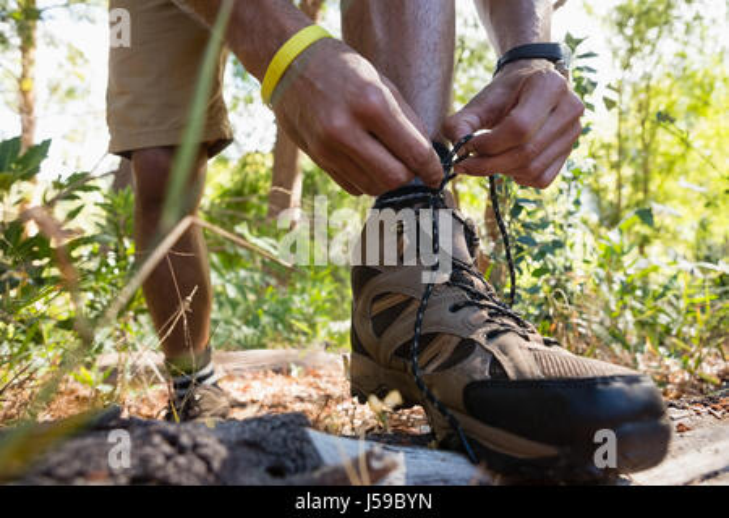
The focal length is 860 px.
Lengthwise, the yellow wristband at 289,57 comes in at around 2.7 in.
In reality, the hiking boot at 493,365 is 4.3 in wide.
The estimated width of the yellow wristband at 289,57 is 0.5 in.
